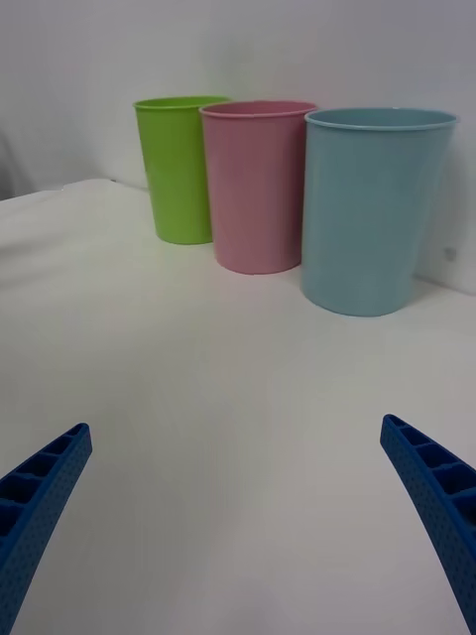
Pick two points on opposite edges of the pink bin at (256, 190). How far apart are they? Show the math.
Real size ≈ 26.7 cm
Edge pixels: (258, 101), (258, 274)
Size in pixels = 274 - 101 = 173 px
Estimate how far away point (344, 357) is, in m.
0.431
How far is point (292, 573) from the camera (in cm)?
25.3
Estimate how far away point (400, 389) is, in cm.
38.8
